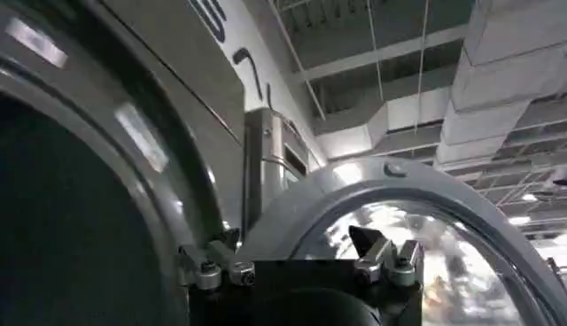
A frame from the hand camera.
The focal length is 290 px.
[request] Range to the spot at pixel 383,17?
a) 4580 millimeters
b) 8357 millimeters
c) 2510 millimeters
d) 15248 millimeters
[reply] a) 4580 millimeters
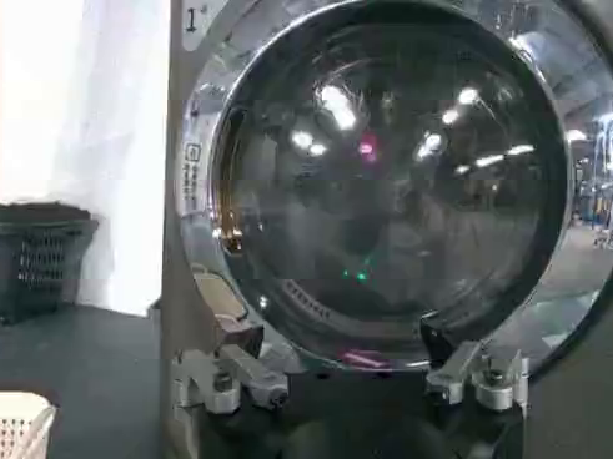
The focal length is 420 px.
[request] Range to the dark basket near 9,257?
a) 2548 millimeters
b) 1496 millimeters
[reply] b) 1496 millimeters
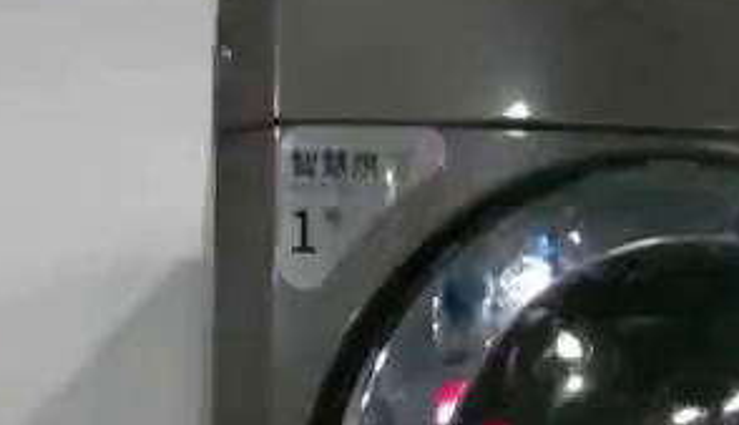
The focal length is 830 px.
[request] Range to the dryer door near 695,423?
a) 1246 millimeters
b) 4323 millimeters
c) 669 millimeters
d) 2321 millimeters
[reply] c) 669 millimeters
